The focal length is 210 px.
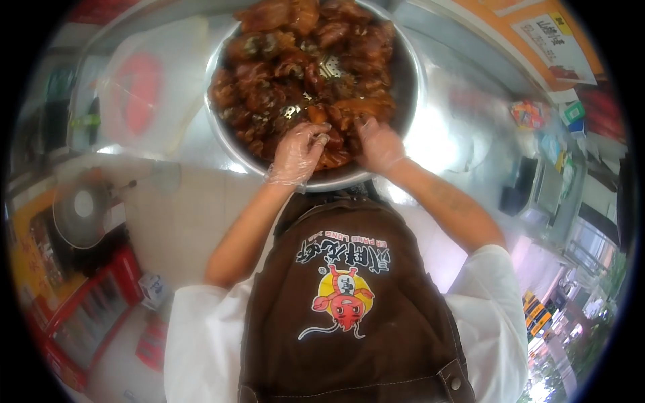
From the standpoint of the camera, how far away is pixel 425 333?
0.543 feet

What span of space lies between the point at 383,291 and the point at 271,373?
16.9 cm

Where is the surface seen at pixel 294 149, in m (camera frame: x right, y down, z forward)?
(-0.045, -0.102, 0.367)

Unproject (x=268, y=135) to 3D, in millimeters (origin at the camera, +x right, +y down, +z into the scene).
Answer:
(-137, -190, 520)

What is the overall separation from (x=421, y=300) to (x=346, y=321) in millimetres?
97

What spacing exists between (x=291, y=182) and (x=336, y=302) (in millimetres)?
230

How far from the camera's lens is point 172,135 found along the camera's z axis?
606 mm

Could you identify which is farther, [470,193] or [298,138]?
[470,193]

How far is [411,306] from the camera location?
0.21 m

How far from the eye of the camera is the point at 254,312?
0.21m

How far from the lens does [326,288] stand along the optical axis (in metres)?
0.24

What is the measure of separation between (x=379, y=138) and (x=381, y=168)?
2.69 inches

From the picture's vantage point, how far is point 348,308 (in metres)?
0.22

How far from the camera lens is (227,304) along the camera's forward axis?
21.3cm

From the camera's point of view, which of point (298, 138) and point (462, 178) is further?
point (462, 178)

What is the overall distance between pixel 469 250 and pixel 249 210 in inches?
16.60

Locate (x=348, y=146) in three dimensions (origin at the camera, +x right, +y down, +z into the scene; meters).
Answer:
(0.078, -0.161, 0.542)

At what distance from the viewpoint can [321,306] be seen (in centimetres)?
21.7

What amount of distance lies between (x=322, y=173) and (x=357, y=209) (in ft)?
0.83

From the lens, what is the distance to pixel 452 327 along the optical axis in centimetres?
16.3
